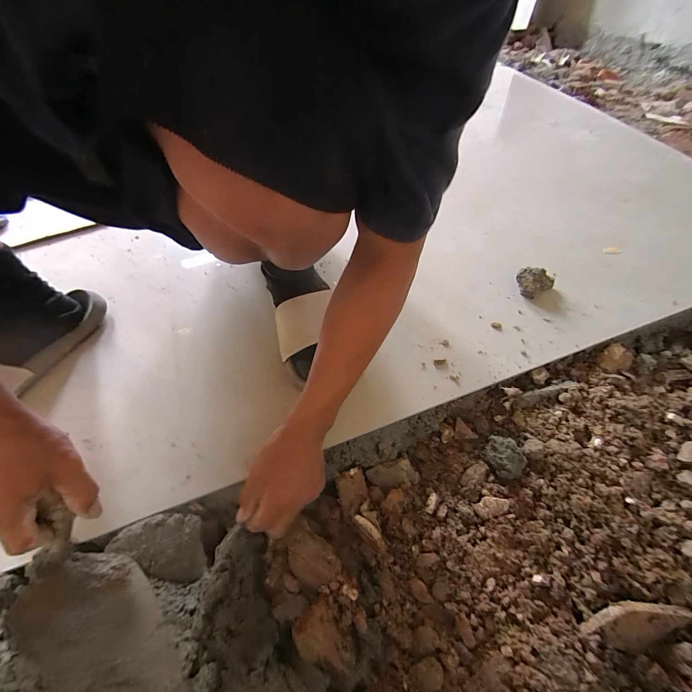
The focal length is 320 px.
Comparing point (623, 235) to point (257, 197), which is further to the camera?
point (623, 235)

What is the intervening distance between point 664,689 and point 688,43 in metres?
1.732

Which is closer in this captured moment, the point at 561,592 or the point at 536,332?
the point at 561,592

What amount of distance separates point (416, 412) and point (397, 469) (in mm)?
79

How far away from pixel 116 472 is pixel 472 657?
1.461ft

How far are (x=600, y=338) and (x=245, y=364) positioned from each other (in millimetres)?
548

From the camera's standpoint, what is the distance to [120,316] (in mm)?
524

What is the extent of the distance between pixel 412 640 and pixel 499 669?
81mm

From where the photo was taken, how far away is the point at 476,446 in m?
0.427

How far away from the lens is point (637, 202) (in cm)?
63.2

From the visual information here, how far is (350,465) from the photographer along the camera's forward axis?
1.379 ft

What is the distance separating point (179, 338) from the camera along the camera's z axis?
501 mm

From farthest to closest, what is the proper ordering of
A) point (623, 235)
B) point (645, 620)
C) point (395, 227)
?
point (623, 235)
point (645, 620)
point (395, 227)

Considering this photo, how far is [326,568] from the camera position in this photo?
0.345 m

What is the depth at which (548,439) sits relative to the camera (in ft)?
1.346

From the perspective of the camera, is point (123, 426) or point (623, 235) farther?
point (623, 235)

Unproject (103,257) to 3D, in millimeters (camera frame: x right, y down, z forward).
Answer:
(-467, -170, 607)

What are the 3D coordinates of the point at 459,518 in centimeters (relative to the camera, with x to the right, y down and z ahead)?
(13.9, 21.1, 38.6)

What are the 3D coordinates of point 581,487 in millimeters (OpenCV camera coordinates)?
(280, 168, 375)

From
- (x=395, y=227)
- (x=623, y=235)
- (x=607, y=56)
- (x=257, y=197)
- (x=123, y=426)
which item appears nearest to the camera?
(x=257, y=197)

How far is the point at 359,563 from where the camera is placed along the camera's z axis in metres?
0.374

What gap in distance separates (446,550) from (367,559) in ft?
0.305

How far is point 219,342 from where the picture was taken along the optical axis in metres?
0.498
